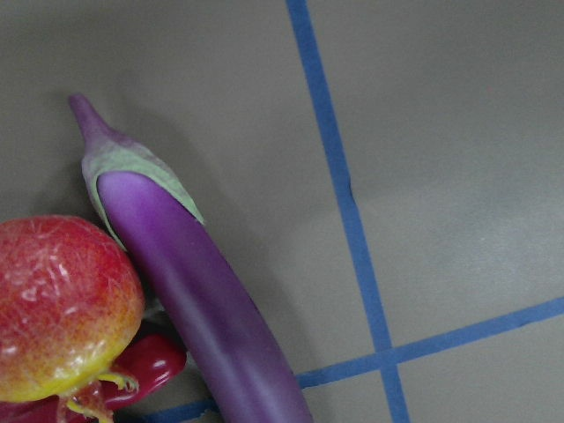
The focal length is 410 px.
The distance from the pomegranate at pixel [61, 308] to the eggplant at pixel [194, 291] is 2.1 inches.
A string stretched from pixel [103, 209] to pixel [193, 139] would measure 2.2 inches.
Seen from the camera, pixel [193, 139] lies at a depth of 8.2 inches.
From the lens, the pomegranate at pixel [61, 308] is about 5.8 inches away.
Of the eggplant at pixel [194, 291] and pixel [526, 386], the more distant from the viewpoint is pixel [526, 386].
